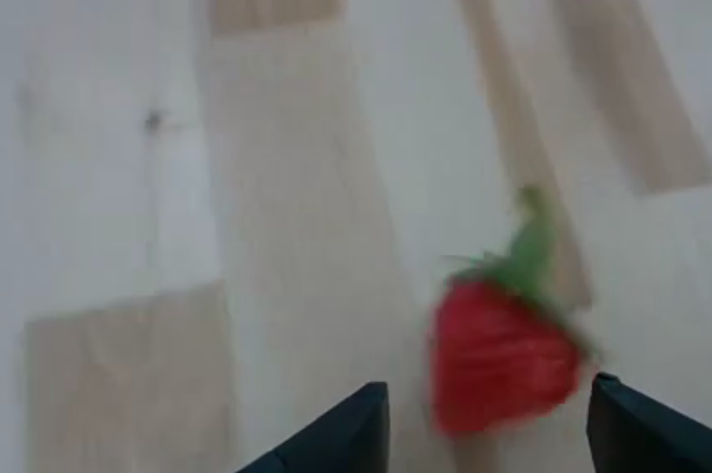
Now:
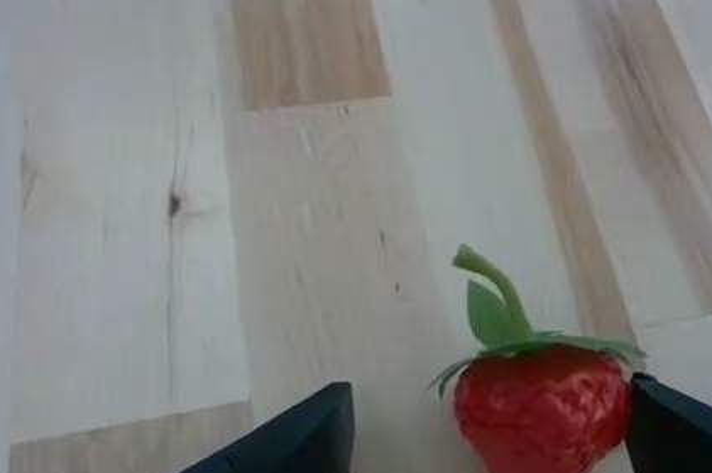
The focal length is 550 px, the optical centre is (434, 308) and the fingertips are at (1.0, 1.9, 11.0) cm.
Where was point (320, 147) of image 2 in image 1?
[282, 64]
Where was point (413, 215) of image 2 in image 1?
[363, 120]
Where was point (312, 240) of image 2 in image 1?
[273, 145]
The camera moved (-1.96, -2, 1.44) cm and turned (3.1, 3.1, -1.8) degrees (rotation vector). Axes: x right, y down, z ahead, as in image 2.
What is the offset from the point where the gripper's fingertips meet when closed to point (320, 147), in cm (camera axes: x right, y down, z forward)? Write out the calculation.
Same point in image 1: (282, 64)
Lens distortion: small
With the camera's turn undone = (282, 64) rotated by (-3.1, -3.1, 1.8) degrees = (261, 90)
Shift in x = 261 − 320 = -59 px
Pixels from centre = 261 − 434 = -173 px
Depth = (focal length × move right − pixels from centre × move ahead) / shift = (550 × (-1.96) − (-173) × 1.44) / (-59) = (-1078 − (-249.12)) / (-59) = -828.88 / (-59) = 14.0 cm
Right of the camera = (x − centre x) × depth / focal length = (320 − 434) × 14.0 / 550 = -2.9 cm
Down from the camera = (y − centre y) × depth / focal length = (147 − 308) × 14.0 / 550 = -4.1 cm
From the fingertips = (right, down, depth) − fingertips = (-2.9, -4.1, 14.0) − (1.0, 1.9, 11.0) = (-3.9, -6.0, 3.0) cm
Between the fingers? no
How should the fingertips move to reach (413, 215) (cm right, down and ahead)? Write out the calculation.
Same point in image 1: (363, 120)
Lens distortion: small
With the camera's turn undone = (363, 120) rotated by (-3.1, -3.1, 1.8) degrees = (339, 149)
Shift in x = 339 − 413 = -74 px
Pixels from centre = 339 − 434 = -95 px
Depth = (focal length × move right − pixels from centre × move ahead) / shift = (550 × (-1.96) − (-95) × 1.44) / (-74) = (-1078 − (-136.8)) / (-74) = -941.2 / (-74) = 12.7 cm
Right of the camera = (x − centre x) × depth / focal length = (413 − 434) × 12.7 / 550 = -0.5 cm
Down from the camera = (y − centre y) × depth / focal length = (215 − 308) × 12.7 / 550 = -2.1 cm
From the fingertips = (right, down, depth) − fingertips = (-0.5, -2.1, 12.7) − (1.0, 1.9, 11.0) = (-1.5, -4.0, 1.7) cm
Between the fingers? no
